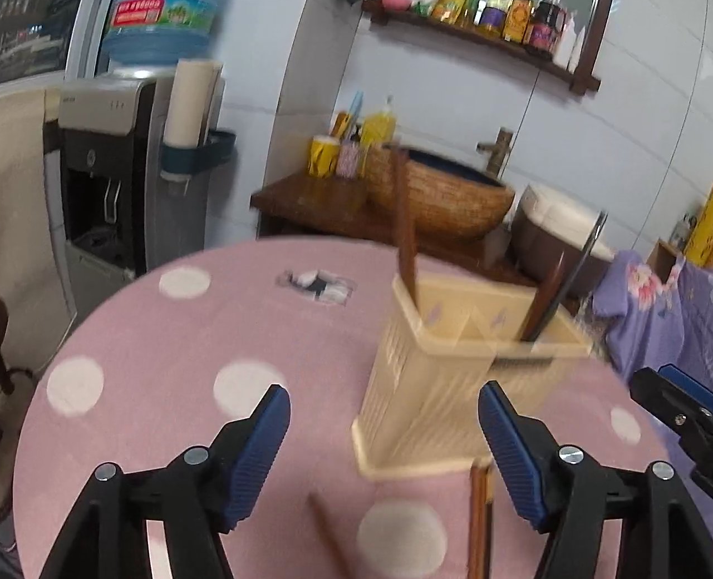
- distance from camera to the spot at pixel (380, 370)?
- about 23.1 centimeters
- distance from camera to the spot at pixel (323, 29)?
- about 68.4 centimeters
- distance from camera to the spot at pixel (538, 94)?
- about 82.9 centimeters
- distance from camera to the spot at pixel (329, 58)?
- about 79.9 centimeters
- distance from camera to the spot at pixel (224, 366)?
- about 31.3 centimeters
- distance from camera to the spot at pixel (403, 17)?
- about 77.4 centimeters
